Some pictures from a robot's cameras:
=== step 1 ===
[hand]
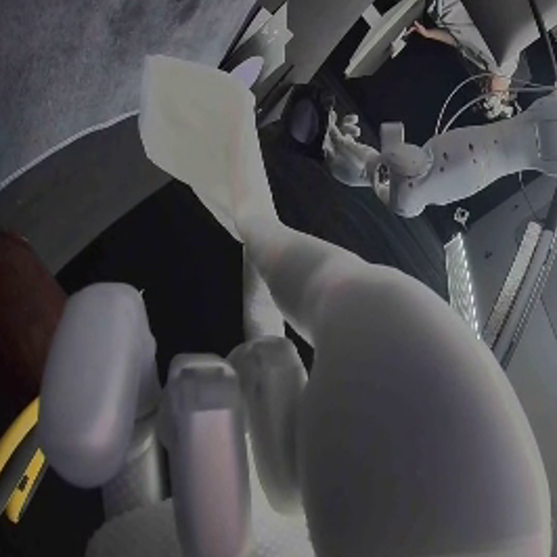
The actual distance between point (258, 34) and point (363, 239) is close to 4.6 ft.
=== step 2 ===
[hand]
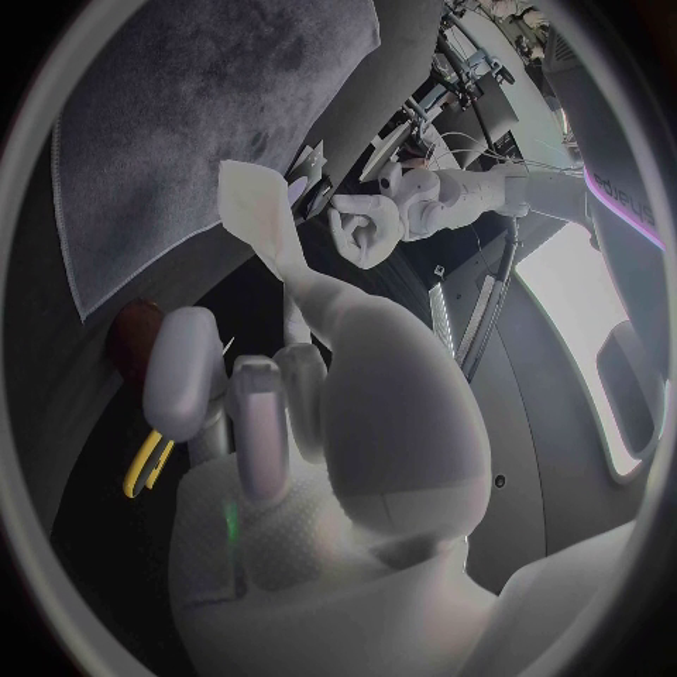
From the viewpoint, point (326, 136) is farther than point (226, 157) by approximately 0.5 ft.
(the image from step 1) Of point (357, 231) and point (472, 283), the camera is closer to point (357, 231).
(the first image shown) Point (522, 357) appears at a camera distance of 4.1 ft.
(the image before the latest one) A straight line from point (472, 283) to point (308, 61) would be 6.9 ft long.
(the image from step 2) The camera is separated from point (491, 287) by 2.0 ft.
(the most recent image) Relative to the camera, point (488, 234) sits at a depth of 6.2 ft.
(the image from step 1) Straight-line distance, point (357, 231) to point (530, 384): 4.1 ft.
